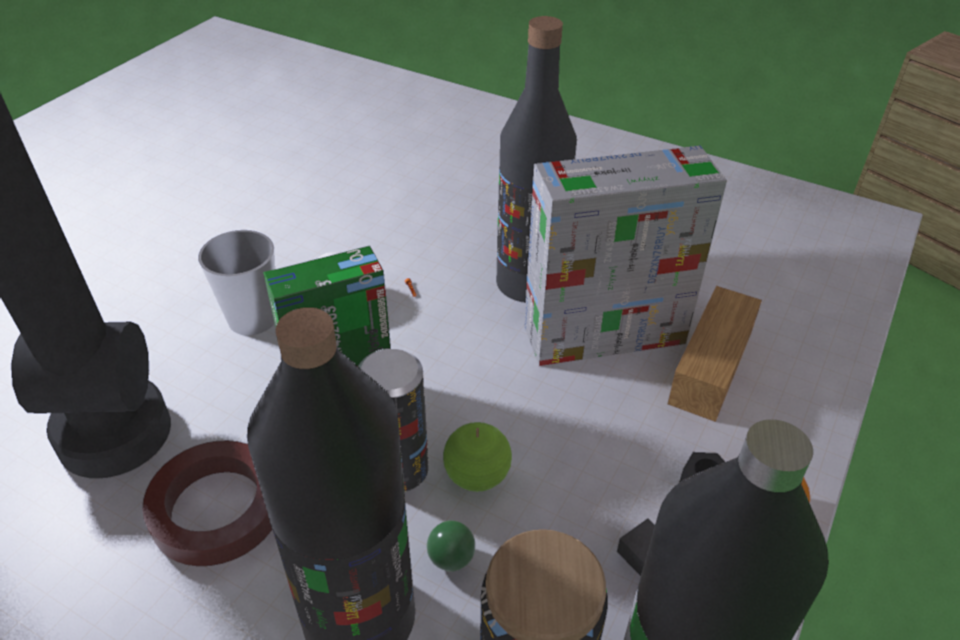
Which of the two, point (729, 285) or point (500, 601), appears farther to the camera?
point (729, 285)

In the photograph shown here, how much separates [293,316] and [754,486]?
9.70 inches

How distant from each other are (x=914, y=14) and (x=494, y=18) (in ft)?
5.26

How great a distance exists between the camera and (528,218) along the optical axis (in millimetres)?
836

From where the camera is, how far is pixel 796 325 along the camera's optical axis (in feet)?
2.92

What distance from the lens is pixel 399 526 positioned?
1.757 ft

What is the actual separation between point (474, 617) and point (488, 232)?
49.5cm

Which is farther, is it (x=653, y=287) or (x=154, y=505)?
(x=653, y=287)

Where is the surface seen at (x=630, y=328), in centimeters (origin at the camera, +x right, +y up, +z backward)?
(15.2, -0.9, -83.3)

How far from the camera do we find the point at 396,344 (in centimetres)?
86.5

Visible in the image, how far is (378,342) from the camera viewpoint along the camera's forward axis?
0.74 m

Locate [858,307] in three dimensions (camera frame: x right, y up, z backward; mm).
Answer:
(418, 14, -913)

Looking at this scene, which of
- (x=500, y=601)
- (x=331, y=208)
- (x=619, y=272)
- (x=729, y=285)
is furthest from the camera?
(x=331, y=208)

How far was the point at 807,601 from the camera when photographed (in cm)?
40.7

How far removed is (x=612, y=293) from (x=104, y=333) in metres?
0.45

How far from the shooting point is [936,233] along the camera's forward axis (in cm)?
195.0

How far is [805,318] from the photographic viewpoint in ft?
2.95
